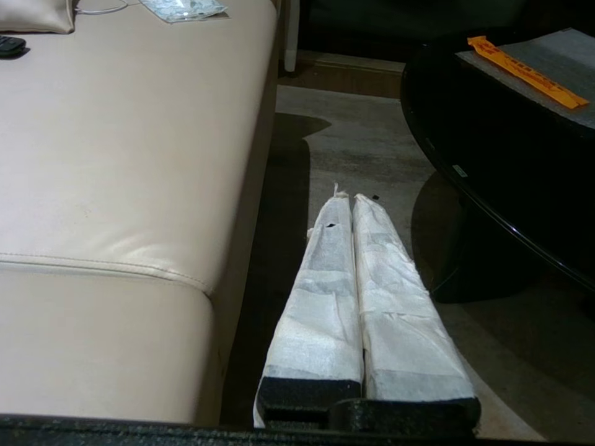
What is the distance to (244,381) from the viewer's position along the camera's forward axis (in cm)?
74.5

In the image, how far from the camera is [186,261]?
0.401 metres

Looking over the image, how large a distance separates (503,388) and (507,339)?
0.118 metres

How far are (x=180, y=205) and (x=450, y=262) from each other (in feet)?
1.821

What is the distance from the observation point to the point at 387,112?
146.5 centimetres

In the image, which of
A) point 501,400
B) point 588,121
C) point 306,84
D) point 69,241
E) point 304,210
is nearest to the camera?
point 69,241

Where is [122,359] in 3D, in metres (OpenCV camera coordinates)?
(-0.139, 0.109, 0.322)

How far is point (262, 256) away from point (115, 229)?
0.551 meters

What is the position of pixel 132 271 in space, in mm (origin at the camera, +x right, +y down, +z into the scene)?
(-157, 46, 387)

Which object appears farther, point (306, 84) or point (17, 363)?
point (306, 84)

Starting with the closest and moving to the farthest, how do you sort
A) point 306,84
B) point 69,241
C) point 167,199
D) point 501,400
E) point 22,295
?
point 22,295, point 69,241, point 167,199, point 501,400, point 306,84

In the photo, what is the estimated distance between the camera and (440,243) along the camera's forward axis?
1028 millimetres

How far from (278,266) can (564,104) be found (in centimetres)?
65.0

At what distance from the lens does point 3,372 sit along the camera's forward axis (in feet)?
1.002

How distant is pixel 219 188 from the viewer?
47.7 cm

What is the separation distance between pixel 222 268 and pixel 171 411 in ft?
0.510

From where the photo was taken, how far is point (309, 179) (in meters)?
1.169

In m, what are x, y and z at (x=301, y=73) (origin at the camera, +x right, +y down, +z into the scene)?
(0.017, -0.606, 1.636)

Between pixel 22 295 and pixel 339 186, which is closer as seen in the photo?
pixel 22 295

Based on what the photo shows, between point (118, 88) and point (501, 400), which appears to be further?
point (501, 400)

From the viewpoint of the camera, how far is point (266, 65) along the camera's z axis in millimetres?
725

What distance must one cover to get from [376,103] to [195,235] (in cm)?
123.9

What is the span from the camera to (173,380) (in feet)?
1.043
